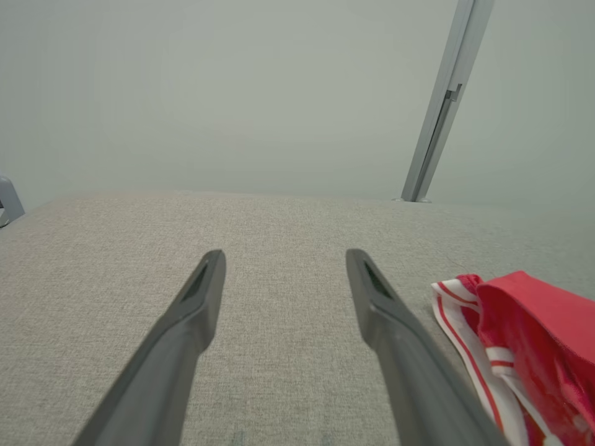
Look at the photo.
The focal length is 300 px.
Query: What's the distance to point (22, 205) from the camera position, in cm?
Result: 75 centimeters from the camera.
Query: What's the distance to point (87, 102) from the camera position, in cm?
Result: 63 centimeters from the camera.
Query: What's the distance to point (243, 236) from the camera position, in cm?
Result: 32 centimeters from the camera.
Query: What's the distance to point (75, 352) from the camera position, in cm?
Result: 19 centimeters from the camera.
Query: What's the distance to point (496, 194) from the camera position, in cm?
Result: 77 centimeters from the camera.
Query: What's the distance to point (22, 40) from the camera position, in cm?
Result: 56 centimeters from the camera.
